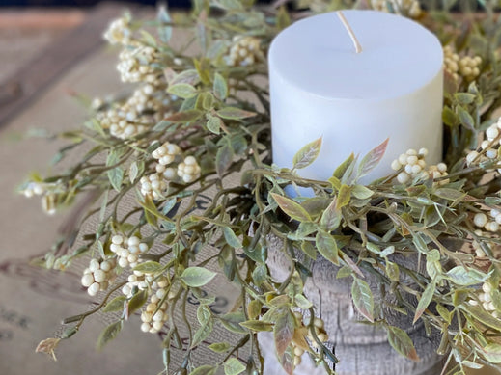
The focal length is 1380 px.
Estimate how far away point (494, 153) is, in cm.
55.5
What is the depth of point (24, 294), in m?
0.748
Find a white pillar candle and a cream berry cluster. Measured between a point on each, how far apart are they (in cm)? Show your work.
White pillar candle: pixel (355, 91), depth ≈ 55.0 cm
Cream berry cluster: pixel (132, 111), depth ≈ 62.7 cm
Difference across the image ≈ 10.2 cm
Depth difference = 62.7 − 55.0 = 7.7 cm
Straight-line distance = √(difference across the image² + depth difference²) = √(10.2² + 7.7²) = 12.8 cm
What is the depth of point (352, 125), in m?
0.551
